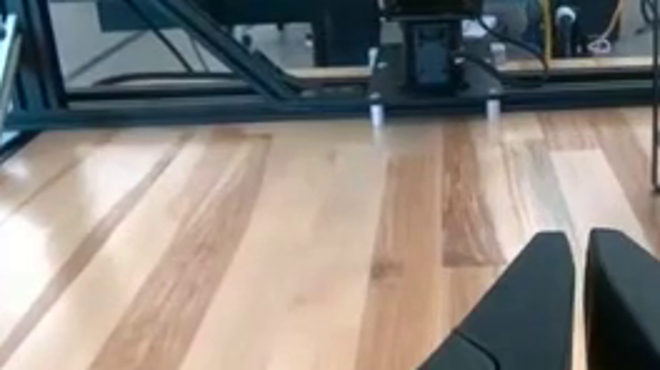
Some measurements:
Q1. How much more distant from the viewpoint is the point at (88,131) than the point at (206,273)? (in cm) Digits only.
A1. 29.2

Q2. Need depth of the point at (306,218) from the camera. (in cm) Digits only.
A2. 58.3

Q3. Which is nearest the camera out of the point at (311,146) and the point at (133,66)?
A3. point at (311,146)

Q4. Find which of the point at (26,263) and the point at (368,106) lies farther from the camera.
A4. point at (368,106)

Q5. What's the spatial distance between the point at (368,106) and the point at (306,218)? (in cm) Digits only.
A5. 22.4

